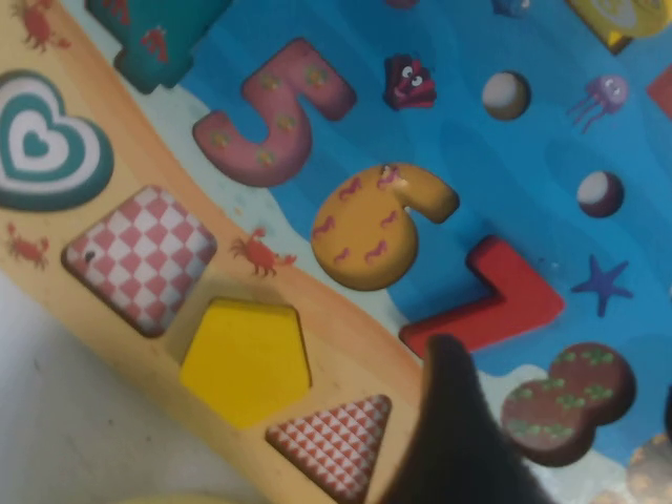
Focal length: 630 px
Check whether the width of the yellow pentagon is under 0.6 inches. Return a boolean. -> false
